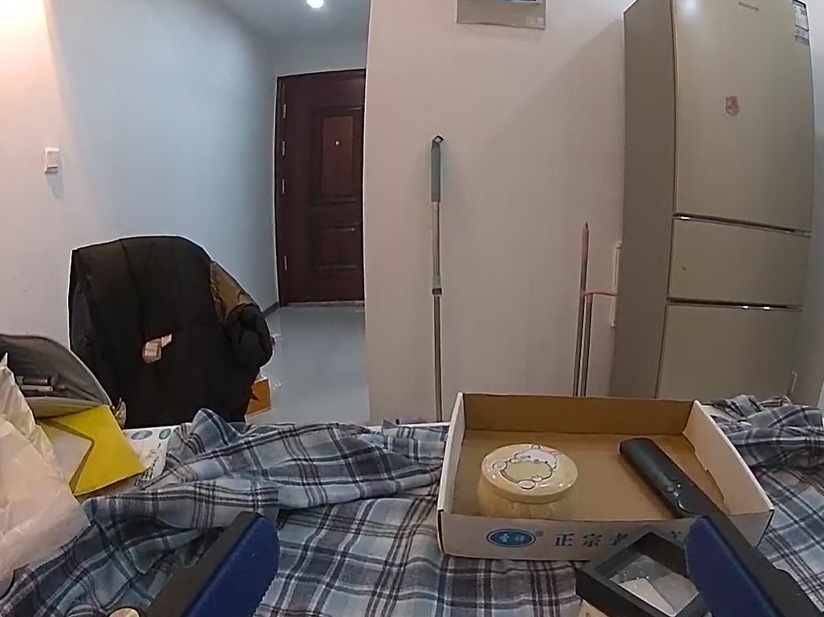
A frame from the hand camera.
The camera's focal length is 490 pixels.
To push the box @ (726, 465) off the farther of the photo's left and right edges, which side of it do I poke, right or left?
Right.
To turn away from the box @ (726, 465), should the wrist camera pan right or left?
Left.
